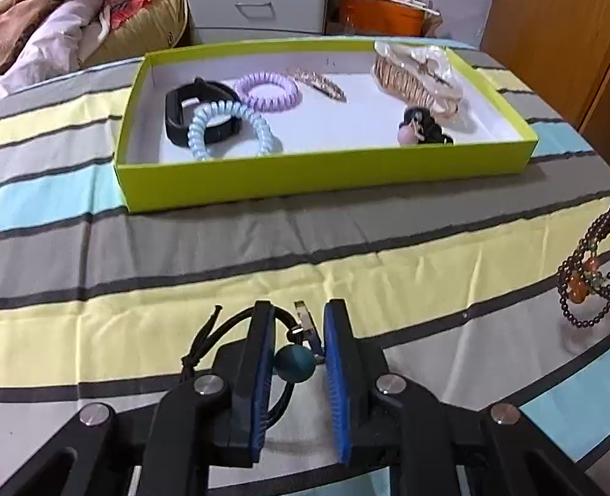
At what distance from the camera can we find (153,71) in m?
0.269

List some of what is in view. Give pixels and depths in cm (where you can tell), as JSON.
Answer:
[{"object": "purple coil hair tie", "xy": [268, 91]}, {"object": "black cord necklace", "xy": [236, 331]}, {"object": "gold clip", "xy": [318, 81], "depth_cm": 28.7}, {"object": "black band", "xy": [174, 111]}, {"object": "teal bead", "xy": [292, 364], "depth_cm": 11.6}, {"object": "green tray", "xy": [328, 182], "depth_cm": 21.2}]

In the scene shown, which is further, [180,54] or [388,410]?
[180,54]

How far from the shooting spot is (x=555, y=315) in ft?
0.586

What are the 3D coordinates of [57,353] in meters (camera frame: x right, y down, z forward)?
(-0.116, 0.052, 0.146)

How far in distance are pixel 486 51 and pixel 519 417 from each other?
1.489 meters

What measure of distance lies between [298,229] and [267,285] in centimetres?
3.8

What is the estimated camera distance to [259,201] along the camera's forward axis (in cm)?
21.3

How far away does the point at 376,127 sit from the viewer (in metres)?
0.262

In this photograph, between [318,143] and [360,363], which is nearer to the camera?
[360,363]

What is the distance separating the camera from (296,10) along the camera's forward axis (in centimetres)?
85.4

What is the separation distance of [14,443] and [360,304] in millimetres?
181

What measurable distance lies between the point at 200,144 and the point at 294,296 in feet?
0.350

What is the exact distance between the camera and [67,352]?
14.7cm

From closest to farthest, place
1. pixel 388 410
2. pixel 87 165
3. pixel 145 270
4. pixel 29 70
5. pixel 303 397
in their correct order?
1. pixel 388 410
2. pixel 303 397
3. pixel 145 270
4. pixel 87 165
5. pixel 29 70

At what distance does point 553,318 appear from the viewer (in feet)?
0.582

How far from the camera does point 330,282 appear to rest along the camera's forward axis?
0.184 metres

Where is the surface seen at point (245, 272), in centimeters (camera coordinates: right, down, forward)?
(-2.9, 1.2, 18.4)
